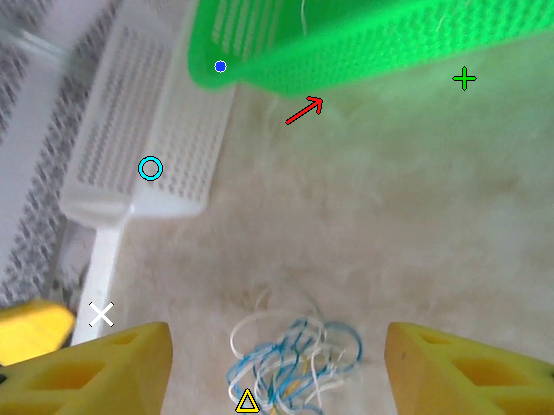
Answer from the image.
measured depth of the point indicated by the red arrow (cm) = 32.7
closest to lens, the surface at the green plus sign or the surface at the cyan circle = surface at the green plus sign
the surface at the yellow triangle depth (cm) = 29.6
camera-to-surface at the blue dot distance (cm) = 32.4
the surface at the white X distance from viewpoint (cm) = 53.0
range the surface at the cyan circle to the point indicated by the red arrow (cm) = 17.5
